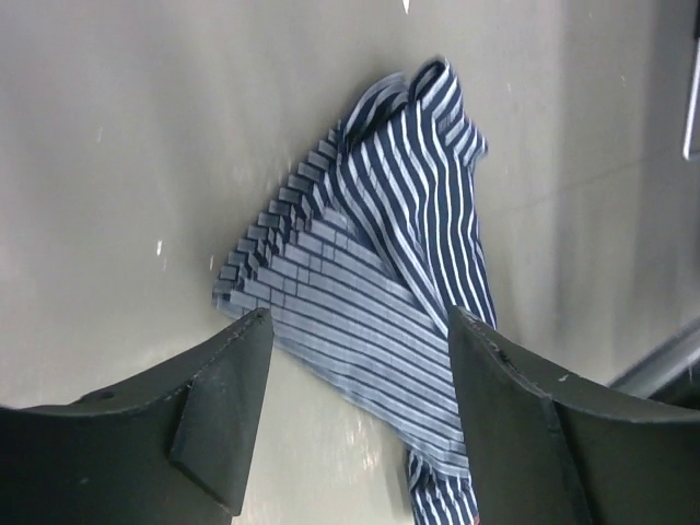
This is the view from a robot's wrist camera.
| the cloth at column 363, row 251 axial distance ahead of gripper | 44 millimeters. |
